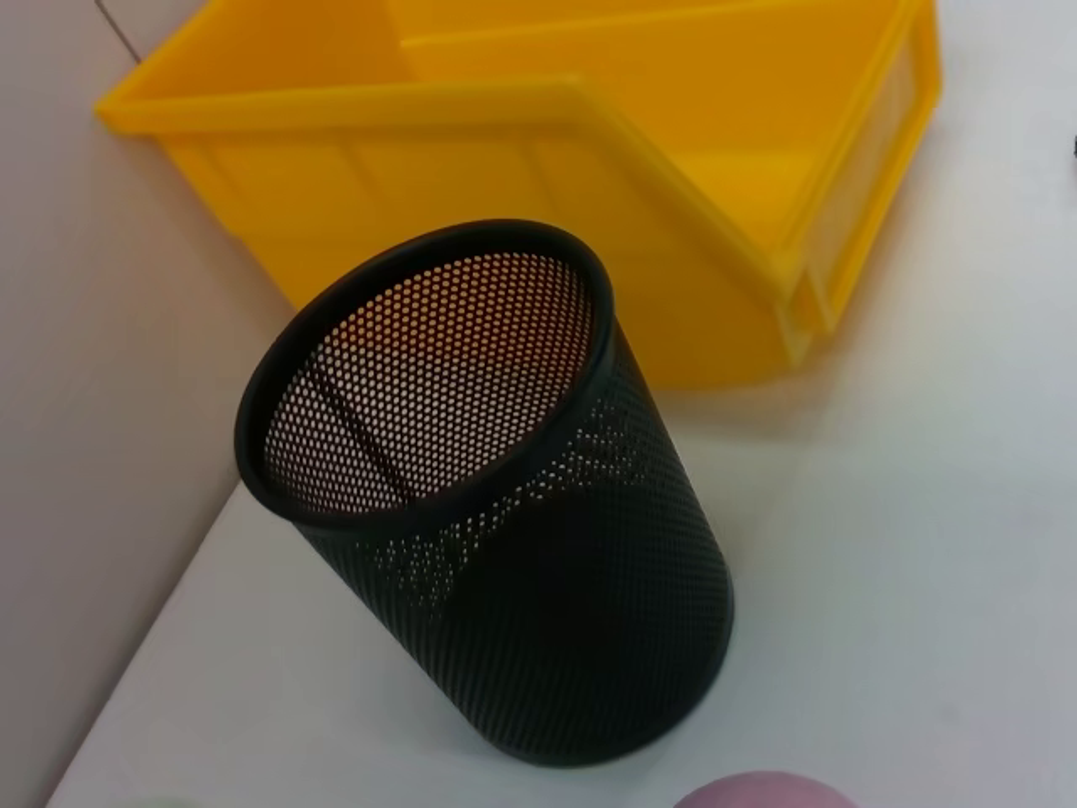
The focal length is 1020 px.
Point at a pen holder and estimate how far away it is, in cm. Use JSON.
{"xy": [505, 505], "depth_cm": 18.3}
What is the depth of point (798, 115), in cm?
35.5
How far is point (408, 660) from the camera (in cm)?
29.0
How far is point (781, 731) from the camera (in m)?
0.24
